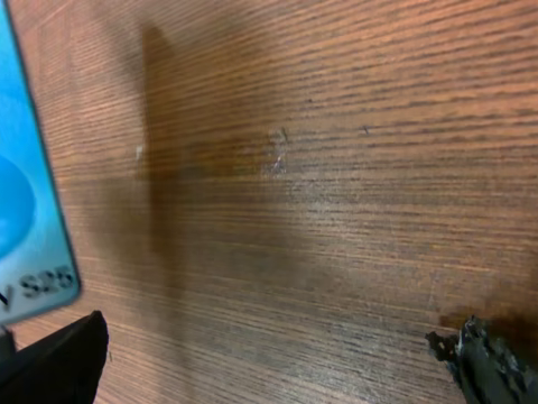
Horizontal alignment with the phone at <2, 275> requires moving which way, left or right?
left
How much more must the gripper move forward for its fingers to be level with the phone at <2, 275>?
about 41 millimeters
